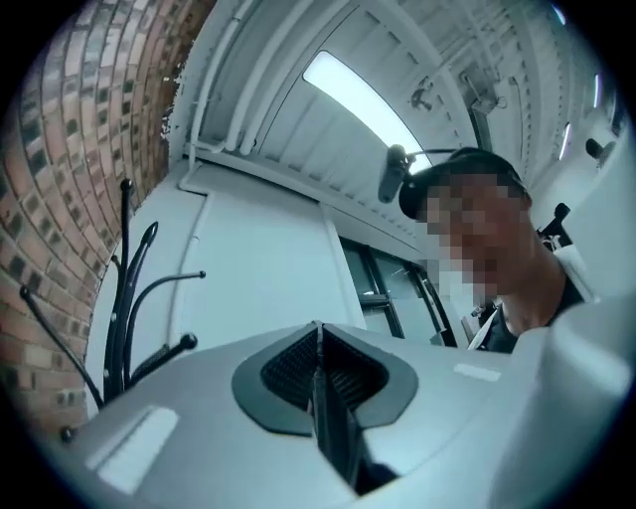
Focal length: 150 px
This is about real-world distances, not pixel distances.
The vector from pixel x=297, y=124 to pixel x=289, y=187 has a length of 0.56 meters.
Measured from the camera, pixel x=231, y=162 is 0.99 meters away.
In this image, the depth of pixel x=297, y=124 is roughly 1.04 meters.
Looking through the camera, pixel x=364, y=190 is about 1.73 meters away.
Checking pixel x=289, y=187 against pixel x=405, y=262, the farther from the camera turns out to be pixel x=405, y=262.
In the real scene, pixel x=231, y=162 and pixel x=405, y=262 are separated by 3.49 meters, point to point.
